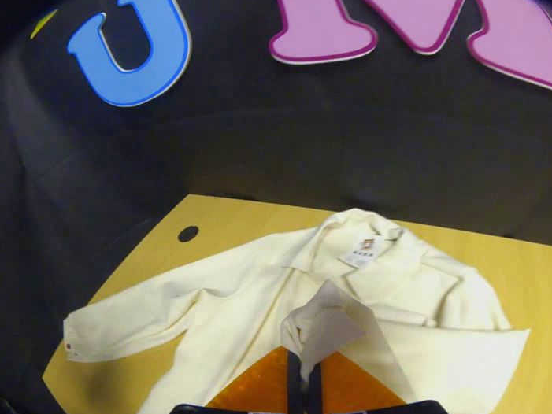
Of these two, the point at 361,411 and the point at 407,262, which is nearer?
the point at 361,411

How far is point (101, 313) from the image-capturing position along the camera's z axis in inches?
14.55

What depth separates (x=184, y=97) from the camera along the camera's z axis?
35.7 centimetres

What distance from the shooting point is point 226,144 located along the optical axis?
0.427 m

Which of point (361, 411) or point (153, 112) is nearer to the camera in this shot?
point (361, 411)

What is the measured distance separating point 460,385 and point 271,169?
469 mm

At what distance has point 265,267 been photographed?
40.5cm

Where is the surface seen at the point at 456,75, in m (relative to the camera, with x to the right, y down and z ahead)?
(0.185, -0.171, 0.184)

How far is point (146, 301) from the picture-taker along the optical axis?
0.385m

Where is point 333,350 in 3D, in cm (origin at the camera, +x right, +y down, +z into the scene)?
(3.0, 8.7, 11.2)

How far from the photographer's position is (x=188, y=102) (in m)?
0.366

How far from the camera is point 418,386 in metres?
0.169

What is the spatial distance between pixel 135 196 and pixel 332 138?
57.5cm

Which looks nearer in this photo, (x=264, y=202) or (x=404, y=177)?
(x=404, y=177)

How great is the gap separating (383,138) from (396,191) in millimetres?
112

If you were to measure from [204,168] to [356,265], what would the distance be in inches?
14.61

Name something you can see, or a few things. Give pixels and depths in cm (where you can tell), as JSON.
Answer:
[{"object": "garment", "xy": [233, 301], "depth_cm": 35.6}, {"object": "sleeve cuff", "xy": [321, 325]}]

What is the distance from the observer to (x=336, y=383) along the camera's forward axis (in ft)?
0.263
